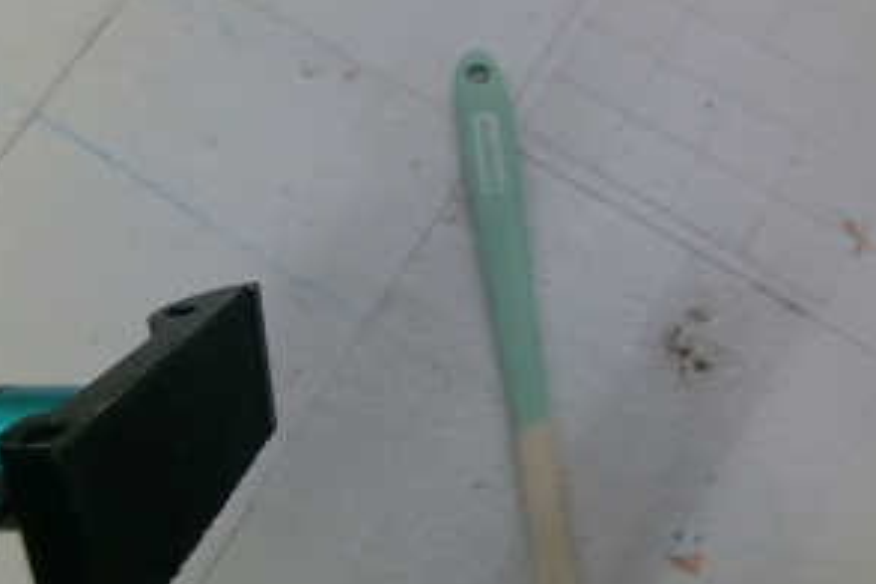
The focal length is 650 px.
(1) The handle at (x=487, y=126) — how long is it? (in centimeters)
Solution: About 10.9cm.
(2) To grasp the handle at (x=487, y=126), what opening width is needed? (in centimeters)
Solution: About 1.3cm.
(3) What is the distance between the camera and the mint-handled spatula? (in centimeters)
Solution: About 18.0cm.
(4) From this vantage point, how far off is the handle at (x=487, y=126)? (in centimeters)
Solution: About 18.8cm.
